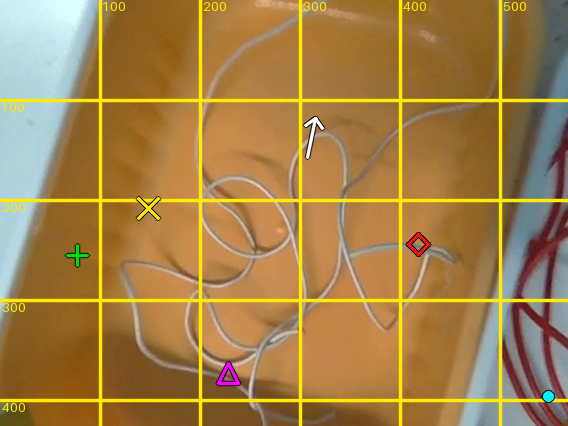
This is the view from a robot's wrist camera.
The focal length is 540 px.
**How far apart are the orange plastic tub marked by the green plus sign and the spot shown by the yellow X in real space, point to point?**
Somewhere around 4.4 cm.

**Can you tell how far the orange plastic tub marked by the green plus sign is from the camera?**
22.2 cm from the camera.

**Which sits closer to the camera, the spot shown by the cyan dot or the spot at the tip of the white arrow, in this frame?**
It looks like the spot shown by the cyan dot is nearer.

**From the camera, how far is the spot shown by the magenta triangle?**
Close to 23.8 cm.

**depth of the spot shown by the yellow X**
Somewhere near 25.6 cm.

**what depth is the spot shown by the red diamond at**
Depth: 23.5 cm.

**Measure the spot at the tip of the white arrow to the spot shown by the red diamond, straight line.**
It's about 7.6 cm.

